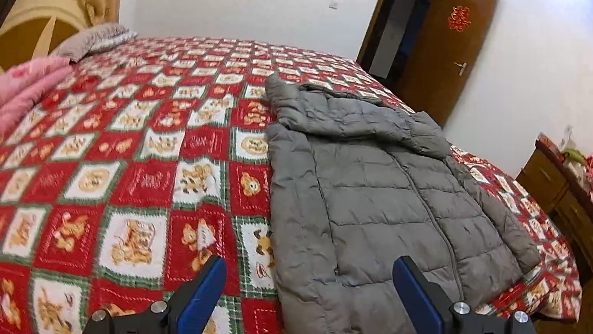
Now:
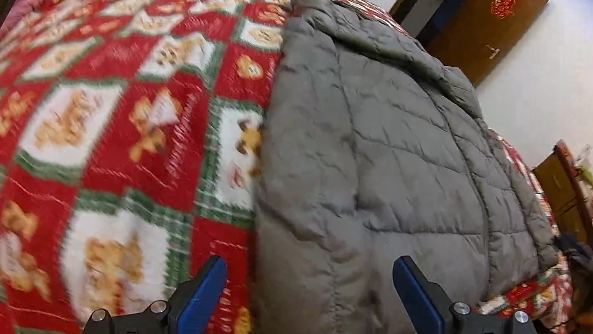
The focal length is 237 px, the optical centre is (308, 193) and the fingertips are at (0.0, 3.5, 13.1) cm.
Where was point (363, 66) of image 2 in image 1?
[333, 154]
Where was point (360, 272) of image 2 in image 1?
[342, 314]
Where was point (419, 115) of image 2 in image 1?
[383, 185]
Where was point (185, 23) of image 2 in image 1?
[189, 143]
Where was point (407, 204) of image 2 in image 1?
[374, 263]
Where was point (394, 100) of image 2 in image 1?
[360, 180]
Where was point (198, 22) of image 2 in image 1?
[200, 141]
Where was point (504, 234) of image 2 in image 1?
[477, 256]
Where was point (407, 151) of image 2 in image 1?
[373, 223]
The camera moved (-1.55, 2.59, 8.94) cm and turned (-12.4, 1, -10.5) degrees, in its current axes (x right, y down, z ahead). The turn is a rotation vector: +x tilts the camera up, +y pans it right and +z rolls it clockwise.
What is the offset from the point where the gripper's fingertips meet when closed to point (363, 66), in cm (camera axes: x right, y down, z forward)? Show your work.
Same point in image 1: (333, 154)
Lens distortion: too large to triangulate
Estimated depth ≈ 24.5 cm
Right of the camera ≈ 6.5 cm
Down from the camera ≈ -14.9 cm
Offset = (right, down, depth) − fingertips = (6.5, -14.9, 24.5) − (0.0, 3.5, 13.1) = (6.5, -18.4, 11.4) cm
If I closed now, would that point be between the fingertips? no
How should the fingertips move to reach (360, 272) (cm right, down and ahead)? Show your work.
Same point in image 1: (342, 314)
Lens distortion: large, but it has little effect on this depth
With the camera's turn undone = (342, 314) rotated by (12.4, -1, 10.5) degrees = (319, 258)
Parallax in x = 319 − 360 = -41 px
Pixels from centre = 319 − 308 = 11 px
Depth = (focal length × move right − pixels from centre × move ahead) / parallax = (237 × (-1.55) − 11 × 8.94) / (-41) = (-367.35 − 98.34) / (-41) = -465.69 / (-41) = 11.4 cm
Right of the camera ≈ 2.7 cm
Down from the camera ≈ 4.0 cm
Offset = (right, down, depth) − fingertips = (2.7, 4.0, 11.4) − (0.0, 3.5, 13.1) = (2.7, 0.5, -1.7) cm
If I closed now, would that point be between the fingertips? maybe
